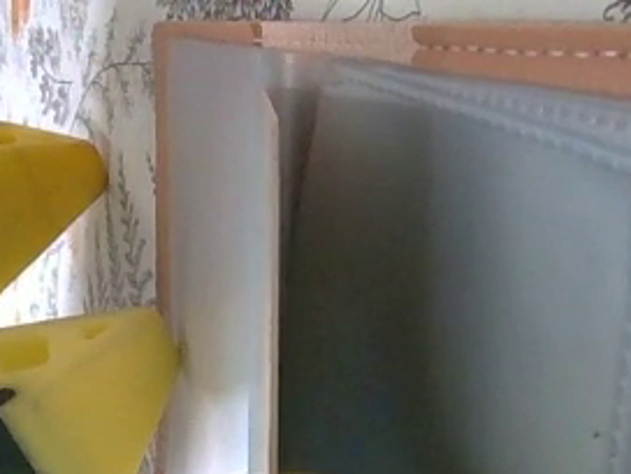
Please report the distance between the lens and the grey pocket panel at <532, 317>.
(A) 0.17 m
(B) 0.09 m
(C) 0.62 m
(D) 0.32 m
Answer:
B
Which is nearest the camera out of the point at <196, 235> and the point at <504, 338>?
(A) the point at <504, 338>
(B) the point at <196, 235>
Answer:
A
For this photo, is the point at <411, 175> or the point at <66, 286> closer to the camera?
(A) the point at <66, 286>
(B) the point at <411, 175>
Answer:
B
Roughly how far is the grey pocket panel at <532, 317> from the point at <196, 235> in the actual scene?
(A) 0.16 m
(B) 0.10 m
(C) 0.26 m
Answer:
B
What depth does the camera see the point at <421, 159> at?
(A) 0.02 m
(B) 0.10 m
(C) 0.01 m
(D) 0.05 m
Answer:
B
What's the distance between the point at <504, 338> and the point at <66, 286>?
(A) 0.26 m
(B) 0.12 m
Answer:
A
